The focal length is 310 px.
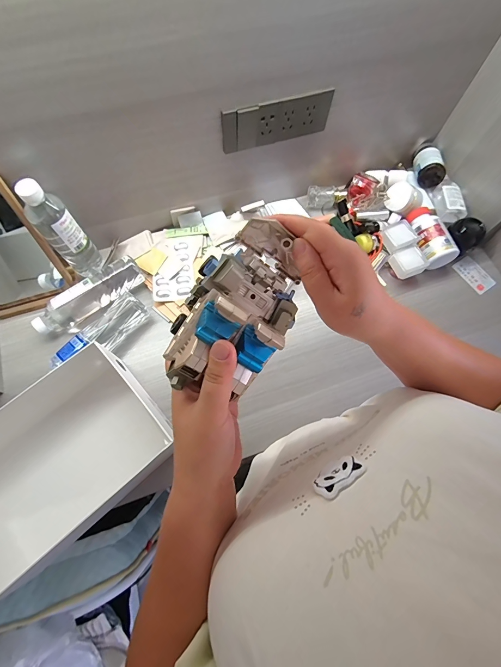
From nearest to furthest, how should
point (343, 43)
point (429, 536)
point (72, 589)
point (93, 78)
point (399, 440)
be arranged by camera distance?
point (429, 536), point (399, 440), point (93, 78), point (343, 43), point (72, 589)

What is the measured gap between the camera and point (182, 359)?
238 millimetres

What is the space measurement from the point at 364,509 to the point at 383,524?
1.5 centimetres

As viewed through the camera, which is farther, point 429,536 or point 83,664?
point 83,664

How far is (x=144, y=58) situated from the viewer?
40.4 centimetres

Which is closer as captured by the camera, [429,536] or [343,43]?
[429,536]

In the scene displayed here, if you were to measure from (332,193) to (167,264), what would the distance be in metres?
0.399

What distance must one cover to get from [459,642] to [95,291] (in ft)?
2.134

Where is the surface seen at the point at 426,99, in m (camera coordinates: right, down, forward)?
(0.355, -0.474, 0.629)

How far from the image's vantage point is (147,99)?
44.8 centimetres

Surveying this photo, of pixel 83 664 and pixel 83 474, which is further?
pixel 83 664

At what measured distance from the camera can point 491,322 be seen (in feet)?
2.149

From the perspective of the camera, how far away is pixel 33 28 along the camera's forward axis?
34.9 cm

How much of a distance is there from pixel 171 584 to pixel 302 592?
0.125m

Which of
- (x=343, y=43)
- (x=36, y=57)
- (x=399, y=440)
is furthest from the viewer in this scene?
(x=343, y=43)

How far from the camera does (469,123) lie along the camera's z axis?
0.623m

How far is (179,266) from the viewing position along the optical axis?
0.637m

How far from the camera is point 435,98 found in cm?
62.6

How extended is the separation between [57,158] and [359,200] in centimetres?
58.7

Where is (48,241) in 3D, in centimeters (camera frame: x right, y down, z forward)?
(-35.1, -16.1, 54.2)

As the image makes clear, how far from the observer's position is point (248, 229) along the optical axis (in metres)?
0.257

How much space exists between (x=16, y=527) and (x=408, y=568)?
56.4 cm

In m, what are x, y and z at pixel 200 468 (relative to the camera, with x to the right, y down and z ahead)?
(-0.037, 0.101, 0.233)
